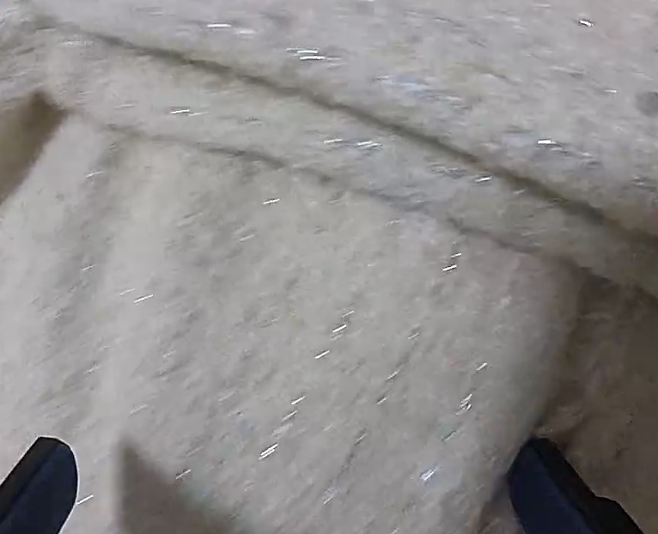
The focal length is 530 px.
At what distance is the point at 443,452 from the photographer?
0.353 ft

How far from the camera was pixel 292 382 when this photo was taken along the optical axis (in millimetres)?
119

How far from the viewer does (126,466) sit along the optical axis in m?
0.125

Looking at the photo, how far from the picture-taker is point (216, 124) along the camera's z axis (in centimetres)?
13.5

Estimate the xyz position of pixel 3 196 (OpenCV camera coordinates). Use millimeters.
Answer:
(-110, -26, 156)

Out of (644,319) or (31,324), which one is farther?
(31,324)

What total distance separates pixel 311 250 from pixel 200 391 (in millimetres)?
43

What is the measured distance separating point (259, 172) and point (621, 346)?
9.7 centimetres

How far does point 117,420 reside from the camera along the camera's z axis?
12.9 cm

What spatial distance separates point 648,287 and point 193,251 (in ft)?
0.362

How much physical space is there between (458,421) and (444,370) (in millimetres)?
11

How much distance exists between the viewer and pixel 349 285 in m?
0.121

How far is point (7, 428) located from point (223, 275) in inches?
3.37

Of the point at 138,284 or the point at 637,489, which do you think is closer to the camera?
the point at 637,489

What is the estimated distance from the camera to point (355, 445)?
113 mm

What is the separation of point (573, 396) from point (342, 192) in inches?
2.80

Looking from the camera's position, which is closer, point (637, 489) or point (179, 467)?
point (637, 489)

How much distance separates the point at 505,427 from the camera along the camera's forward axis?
4.20 inches

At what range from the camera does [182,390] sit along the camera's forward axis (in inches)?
4.93

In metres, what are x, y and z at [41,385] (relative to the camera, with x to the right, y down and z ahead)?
(-0.084, 0.034, 0.137)

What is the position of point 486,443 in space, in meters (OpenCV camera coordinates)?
(0.034, 0.037, 0.106)
